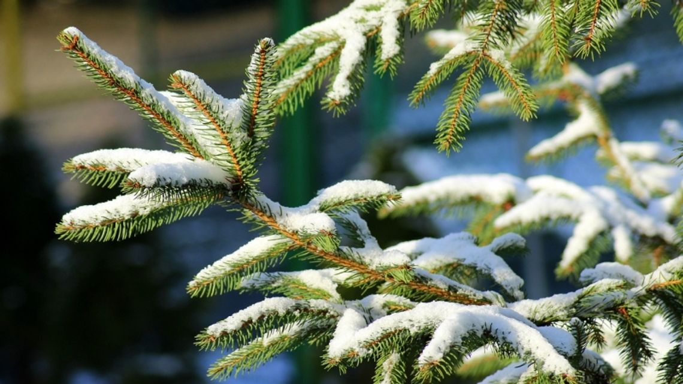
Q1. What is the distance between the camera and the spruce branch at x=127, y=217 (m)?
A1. approximately 0.893 m

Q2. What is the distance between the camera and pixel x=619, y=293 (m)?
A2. approximately 0.985 m

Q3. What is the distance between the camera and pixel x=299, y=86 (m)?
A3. approximately 1.111 m

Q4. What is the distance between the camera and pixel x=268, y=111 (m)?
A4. approximately 0.913 m

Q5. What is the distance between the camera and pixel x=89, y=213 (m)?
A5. approximately 0.894 m

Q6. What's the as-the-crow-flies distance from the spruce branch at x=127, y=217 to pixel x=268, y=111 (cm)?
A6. approximately 13.4 cm

